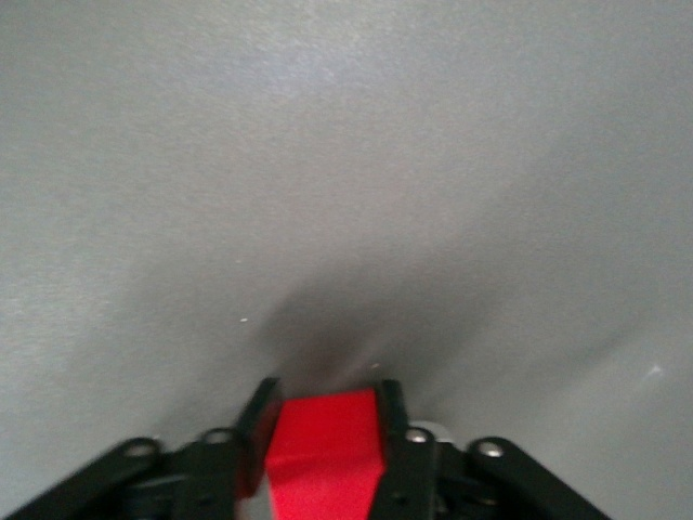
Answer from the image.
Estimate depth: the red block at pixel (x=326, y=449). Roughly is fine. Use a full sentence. The z-distance from the camera to the red block at pixel (x=326, y=449) is 13cm.
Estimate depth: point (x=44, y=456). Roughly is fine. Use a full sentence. The z-distance from the camera to point (x=44, y=456) is 15cm.
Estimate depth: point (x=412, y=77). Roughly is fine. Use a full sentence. The z-distance from the camera to point (x=412, y=77) is 14cm.
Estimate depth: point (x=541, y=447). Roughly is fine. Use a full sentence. The z-distance from the camera to point (x=541, y=447) is 16cm.
